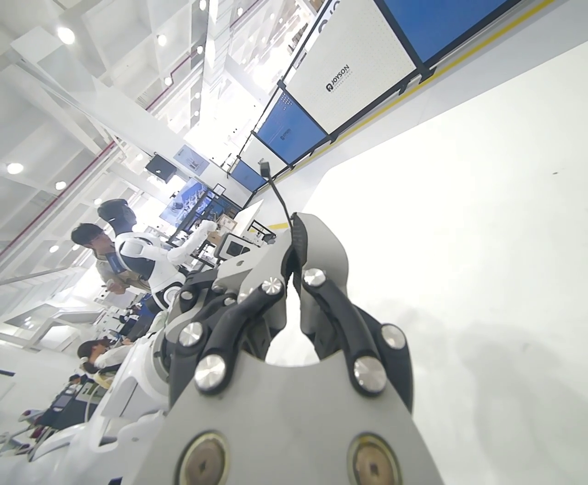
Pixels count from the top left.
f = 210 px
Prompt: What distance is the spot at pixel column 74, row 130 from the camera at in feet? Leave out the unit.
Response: 10.5

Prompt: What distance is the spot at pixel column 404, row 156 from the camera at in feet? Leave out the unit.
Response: 1.4

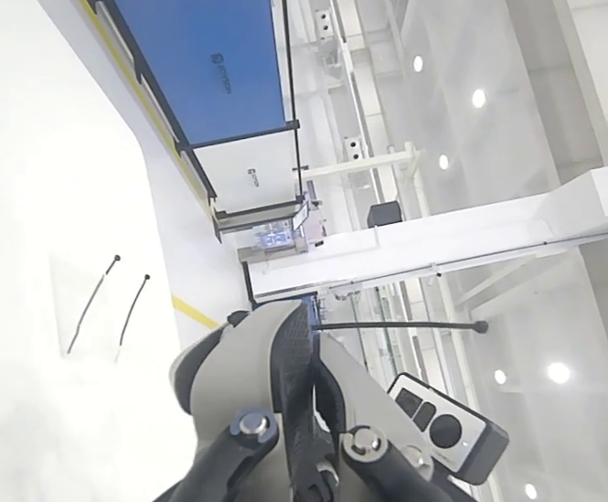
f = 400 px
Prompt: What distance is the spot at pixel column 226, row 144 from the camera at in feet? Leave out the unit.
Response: 8.6

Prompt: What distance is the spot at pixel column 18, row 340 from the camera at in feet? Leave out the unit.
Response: 0.9

